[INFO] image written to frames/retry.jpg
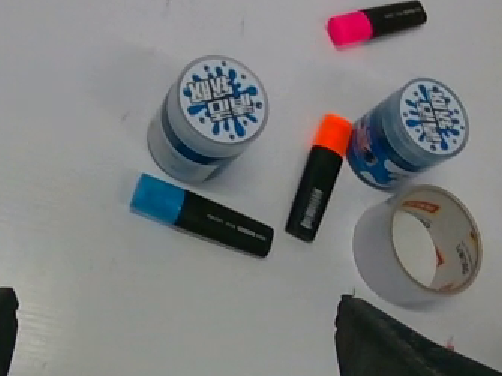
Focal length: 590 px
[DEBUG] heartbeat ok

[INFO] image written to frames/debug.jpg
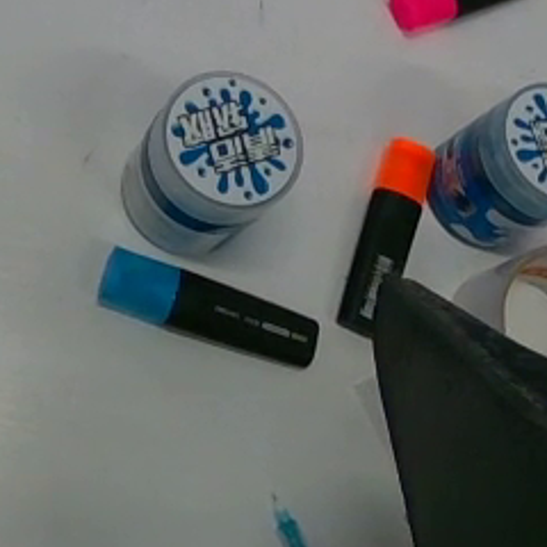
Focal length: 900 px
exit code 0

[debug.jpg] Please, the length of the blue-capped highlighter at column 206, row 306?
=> About 104 mm.
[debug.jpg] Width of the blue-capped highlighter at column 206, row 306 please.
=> About 27 mm.
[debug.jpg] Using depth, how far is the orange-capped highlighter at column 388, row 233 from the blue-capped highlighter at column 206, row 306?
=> About 105 mm.
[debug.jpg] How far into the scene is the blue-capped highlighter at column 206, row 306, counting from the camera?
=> About 404 mm.
